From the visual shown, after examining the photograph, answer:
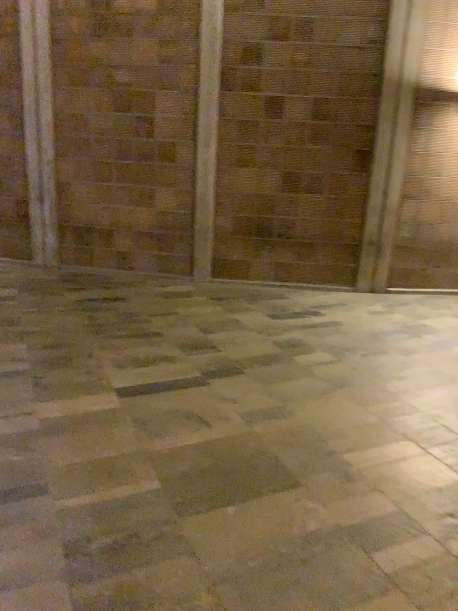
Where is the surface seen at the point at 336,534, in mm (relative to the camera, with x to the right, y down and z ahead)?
(426, 928, 2000)

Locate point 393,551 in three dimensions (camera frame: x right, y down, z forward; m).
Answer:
(0.63, 0.96, 1.92)

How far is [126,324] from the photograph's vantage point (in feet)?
14.2

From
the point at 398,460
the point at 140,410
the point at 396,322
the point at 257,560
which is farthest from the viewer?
the point at 396,322

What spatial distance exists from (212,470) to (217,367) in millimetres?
1235

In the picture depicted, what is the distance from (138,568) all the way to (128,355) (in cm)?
203

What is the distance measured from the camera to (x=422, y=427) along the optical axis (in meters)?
2.85

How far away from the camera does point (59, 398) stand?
3.01 metres

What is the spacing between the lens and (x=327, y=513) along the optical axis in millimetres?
2121

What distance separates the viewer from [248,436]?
2689 mm

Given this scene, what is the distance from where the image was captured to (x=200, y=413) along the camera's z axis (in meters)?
2.93

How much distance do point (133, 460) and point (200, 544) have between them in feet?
2.07

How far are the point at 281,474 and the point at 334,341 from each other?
1.96 m

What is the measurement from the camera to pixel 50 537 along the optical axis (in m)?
1.92

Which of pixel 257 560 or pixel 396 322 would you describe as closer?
pixel 257 560

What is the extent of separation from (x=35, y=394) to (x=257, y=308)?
94.2 inches

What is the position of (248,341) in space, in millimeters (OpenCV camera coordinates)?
(161, 342, 4090)

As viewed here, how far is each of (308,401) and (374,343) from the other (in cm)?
128

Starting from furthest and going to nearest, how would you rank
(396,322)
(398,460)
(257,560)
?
(396,322), (398,460), (257,560)

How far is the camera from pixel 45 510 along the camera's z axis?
206 cm

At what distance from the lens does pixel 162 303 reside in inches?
194

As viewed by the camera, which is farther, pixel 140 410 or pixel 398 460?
pixel 140 410
